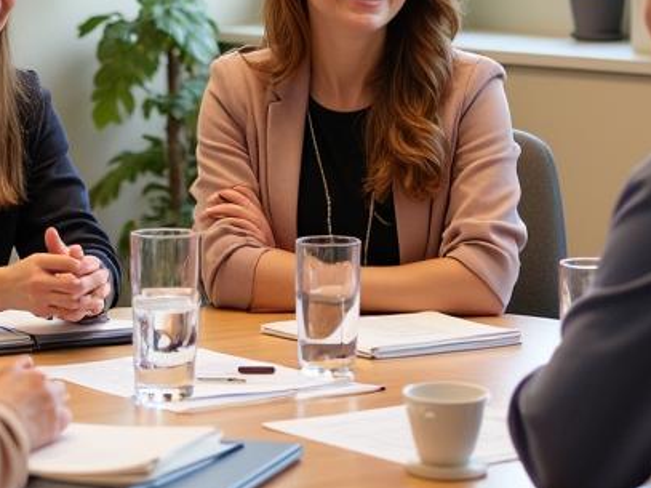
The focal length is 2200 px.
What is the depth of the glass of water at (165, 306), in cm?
225.6
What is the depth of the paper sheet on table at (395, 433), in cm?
213.1
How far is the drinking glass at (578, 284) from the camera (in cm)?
232.2
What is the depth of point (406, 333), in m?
2.631
